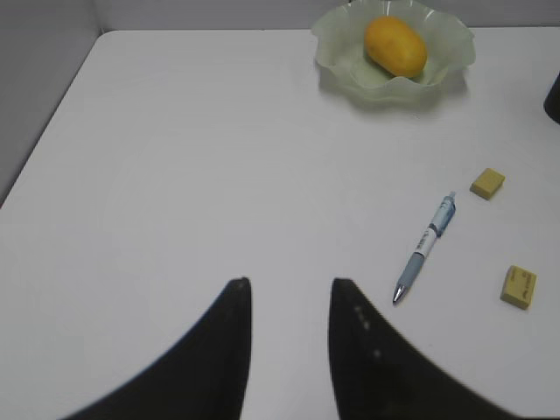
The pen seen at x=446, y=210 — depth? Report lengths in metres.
0.43
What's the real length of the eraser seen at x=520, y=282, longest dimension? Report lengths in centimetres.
3
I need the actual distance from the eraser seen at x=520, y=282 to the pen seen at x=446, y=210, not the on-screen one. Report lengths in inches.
4
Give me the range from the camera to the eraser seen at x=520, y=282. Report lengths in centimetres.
38
